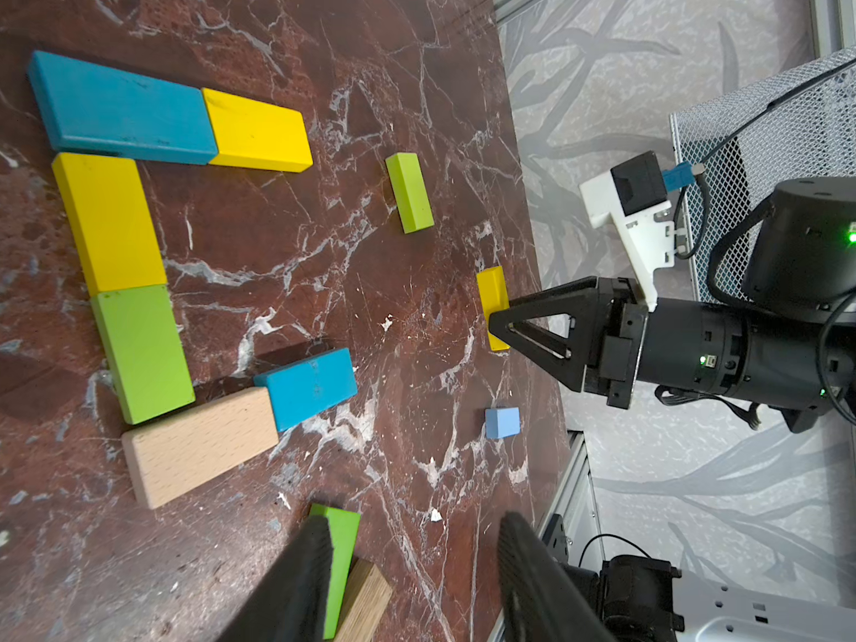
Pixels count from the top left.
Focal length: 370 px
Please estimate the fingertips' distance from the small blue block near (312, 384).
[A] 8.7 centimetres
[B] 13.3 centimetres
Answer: [B]
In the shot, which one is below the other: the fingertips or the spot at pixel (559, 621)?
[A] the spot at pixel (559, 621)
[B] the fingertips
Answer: [A]
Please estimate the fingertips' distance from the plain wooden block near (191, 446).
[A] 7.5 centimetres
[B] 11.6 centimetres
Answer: [B]
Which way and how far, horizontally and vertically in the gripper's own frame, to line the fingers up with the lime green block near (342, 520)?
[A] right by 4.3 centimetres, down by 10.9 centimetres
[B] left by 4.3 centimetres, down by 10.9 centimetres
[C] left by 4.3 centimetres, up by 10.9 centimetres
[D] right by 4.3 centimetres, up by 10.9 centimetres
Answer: [B]
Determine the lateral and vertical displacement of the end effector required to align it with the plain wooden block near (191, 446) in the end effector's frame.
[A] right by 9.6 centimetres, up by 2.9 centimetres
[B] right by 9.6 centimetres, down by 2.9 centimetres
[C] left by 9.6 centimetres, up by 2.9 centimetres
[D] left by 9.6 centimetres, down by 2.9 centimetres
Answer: [D]
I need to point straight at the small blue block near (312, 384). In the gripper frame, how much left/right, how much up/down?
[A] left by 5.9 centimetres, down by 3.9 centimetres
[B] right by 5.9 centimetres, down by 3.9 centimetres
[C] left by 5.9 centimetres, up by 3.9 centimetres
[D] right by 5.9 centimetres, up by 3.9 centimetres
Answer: [A]
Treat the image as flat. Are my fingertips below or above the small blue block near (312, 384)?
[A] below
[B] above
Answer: [A]
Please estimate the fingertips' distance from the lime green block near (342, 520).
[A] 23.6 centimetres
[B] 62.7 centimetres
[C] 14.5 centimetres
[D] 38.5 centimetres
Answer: [C]
